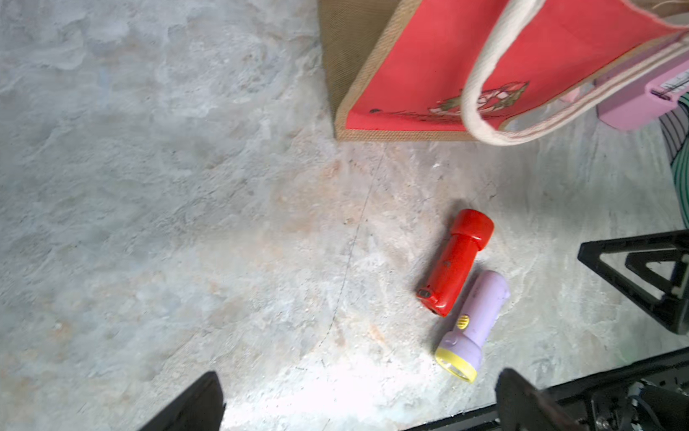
**Where in the image do you see the red flashlight, and how far from the camera (in centimetres)?**
(456,262), 31.2 centimetres

